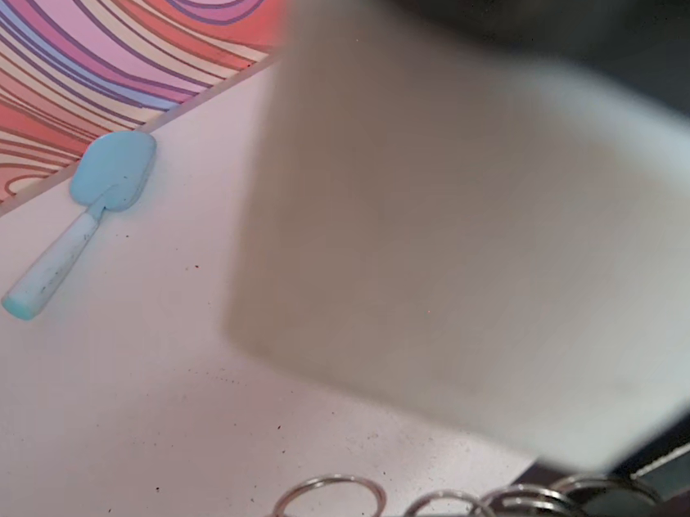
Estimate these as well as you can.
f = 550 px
Tell me by how much the spot at (180, 99) is farther from the camera than the spot at (98, 236). Tell me briefly. My estimate is 11.6 cm.
So is the spot at (18, 175) further from the camera than 120 cm, would you say? (Y/N) N.
what depth is the spot at (199, 0) at
Tell me briefly. 60.5 cm.
Could you estimate how far the spot at (169, 168) is from the camera? Tell me briefly. That's 57.4 cm.
Please give distance of the spot at (199, 0) from the spot at (180, 99). Tell me briefly. They're about 10.2 cm apart.
